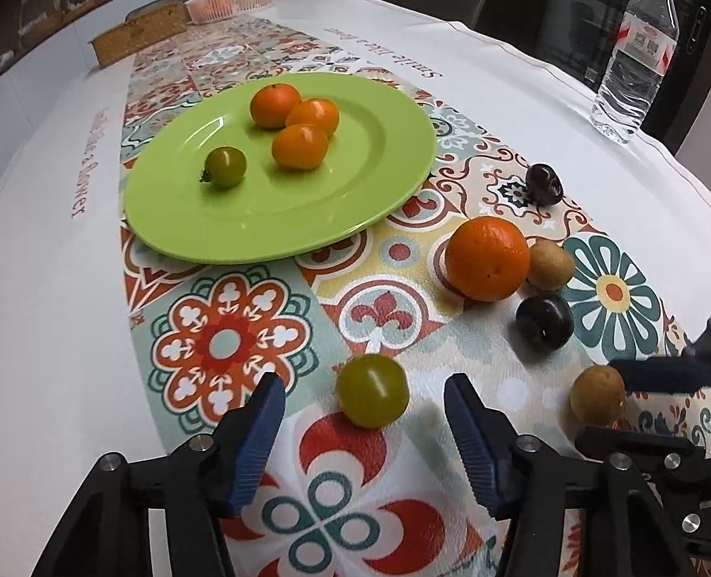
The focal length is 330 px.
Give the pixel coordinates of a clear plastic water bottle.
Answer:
[637,62]

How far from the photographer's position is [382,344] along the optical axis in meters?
0.148

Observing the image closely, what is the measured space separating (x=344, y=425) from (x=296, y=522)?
0.047m

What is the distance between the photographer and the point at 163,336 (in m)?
0.151

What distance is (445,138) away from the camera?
0.234 meters

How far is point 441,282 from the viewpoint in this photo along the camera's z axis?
6.46 inches

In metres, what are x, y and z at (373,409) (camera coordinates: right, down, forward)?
(0.006, 0.043, 0.113)

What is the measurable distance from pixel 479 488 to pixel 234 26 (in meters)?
0.799

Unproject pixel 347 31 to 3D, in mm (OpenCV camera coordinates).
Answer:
(-16, -412, 416)

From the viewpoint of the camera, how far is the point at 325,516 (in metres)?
0.109

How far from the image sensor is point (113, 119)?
30.5 cm

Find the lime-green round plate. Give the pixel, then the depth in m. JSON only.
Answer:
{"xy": [238, 230], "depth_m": 0.168}

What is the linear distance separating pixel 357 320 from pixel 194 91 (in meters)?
0.349

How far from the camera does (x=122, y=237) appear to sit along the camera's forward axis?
0.189m

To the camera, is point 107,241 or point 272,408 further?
point 107,241

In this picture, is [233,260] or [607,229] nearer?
[233,260]

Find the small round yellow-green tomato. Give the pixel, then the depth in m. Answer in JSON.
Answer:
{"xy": [372, 391], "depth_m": 0.114}

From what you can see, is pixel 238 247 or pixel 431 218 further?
pixel 431 218

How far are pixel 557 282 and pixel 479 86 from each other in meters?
0.268

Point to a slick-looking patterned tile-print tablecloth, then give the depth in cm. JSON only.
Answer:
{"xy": [227, 343], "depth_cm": 14.9}

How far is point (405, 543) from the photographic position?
10.1cm
